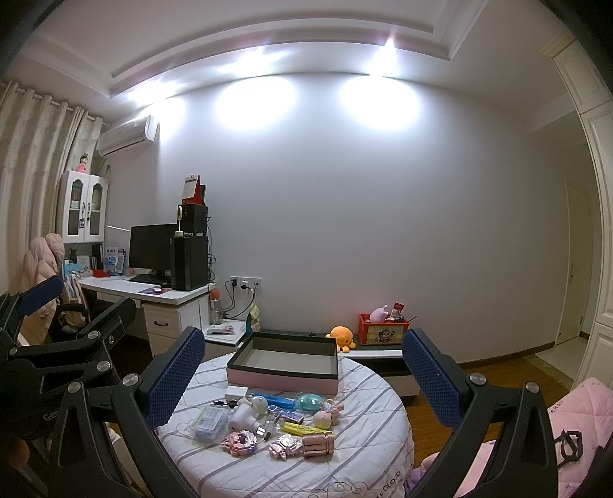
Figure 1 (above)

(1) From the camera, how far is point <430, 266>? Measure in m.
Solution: 1.58 metres.
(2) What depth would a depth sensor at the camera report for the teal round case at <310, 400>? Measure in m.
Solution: Somewhere near 0.44 metres.
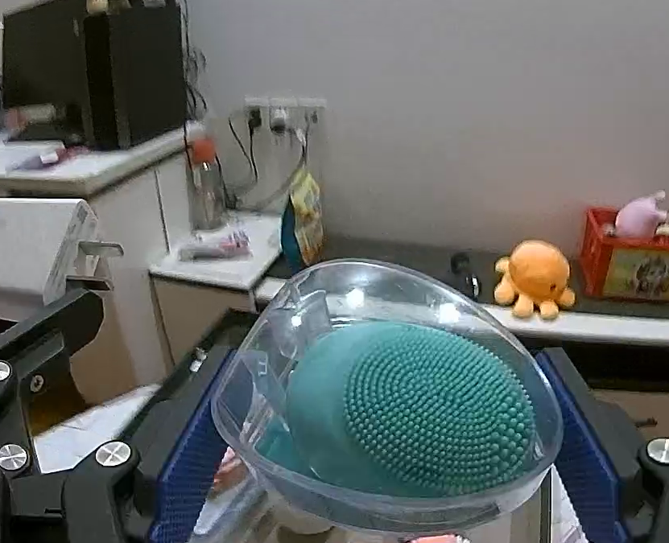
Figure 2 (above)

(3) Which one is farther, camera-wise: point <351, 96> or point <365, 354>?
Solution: Point <351, 96> lies farther out.
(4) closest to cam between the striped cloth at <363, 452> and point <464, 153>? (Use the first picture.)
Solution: Closer: the striped cloth at <363, 452>
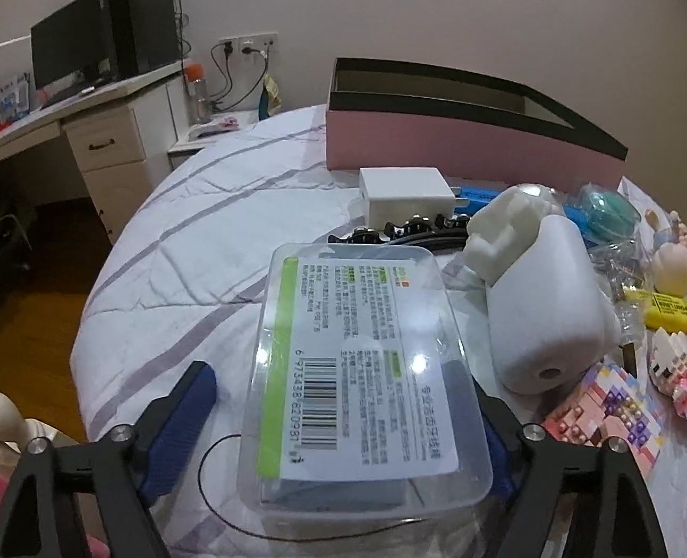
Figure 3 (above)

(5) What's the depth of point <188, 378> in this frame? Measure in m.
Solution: 0.09 metres or so.
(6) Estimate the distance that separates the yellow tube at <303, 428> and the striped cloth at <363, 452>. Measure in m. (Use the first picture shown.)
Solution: Somewhere around 0.12 metres.
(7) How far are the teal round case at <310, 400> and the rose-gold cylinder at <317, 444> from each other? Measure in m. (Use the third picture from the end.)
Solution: It's about 0.13 metres.
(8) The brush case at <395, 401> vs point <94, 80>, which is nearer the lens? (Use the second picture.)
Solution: Should be the brush case at <395, 401>.
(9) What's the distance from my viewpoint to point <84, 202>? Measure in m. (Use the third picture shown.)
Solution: Approximately 1.58 metres.
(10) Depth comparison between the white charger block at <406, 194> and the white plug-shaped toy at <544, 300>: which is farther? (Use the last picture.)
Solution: The white charger block, I'd say.
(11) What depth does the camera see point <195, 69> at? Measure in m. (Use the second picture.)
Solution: Point <195, 69> sits about 1.34 metres away.
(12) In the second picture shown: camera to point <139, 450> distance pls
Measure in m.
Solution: Somewhere near 0.08 metres.
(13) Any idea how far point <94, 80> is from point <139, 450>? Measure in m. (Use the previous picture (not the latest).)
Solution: 1.24 metres
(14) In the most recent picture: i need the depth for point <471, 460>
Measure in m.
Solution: It's roughly 0.07 metres from the lens.
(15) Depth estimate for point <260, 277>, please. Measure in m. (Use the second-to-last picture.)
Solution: I'd estimate 1.21 metres.
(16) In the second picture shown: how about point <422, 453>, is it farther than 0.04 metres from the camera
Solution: yes
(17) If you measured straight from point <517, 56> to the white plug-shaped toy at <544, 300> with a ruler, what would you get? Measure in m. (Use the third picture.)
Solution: That's roughly 1.50 metres.
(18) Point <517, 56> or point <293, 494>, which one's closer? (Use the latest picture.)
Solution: Point <293, 494> is nearer the lens.
